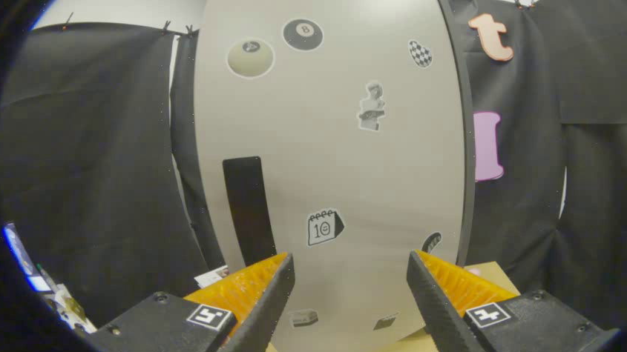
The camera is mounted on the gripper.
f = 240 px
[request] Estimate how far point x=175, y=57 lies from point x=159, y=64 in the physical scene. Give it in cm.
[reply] roughly 14.1cm
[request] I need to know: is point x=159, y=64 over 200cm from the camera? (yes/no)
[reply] no
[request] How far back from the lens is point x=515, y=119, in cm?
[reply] roughly 68.9cm
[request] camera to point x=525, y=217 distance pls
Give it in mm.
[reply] roughly 745mm
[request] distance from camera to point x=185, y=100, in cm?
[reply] roughly 103.1cm
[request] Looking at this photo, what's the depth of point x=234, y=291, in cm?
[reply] roughly 10.8cm
